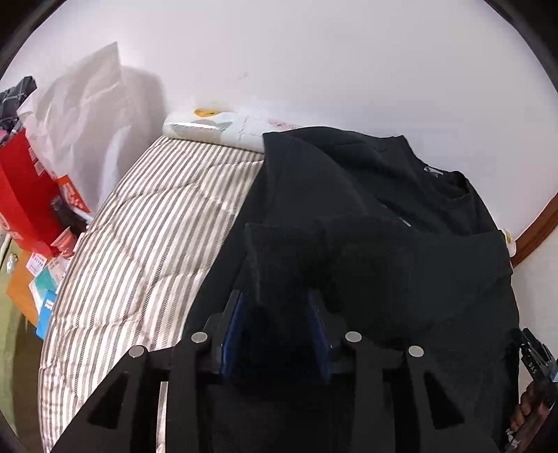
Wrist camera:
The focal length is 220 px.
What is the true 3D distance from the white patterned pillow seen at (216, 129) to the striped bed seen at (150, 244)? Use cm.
Around 16.8 cm, point to point.

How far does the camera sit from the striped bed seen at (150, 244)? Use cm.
About 17.0 cm.

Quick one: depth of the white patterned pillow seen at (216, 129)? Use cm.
About 24.4 cm from the camera.

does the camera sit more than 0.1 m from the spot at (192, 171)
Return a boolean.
true

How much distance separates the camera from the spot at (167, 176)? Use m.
The spot at (167, 176) sits about 0.219 m away.

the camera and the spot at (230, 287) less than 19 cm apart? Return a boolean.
true

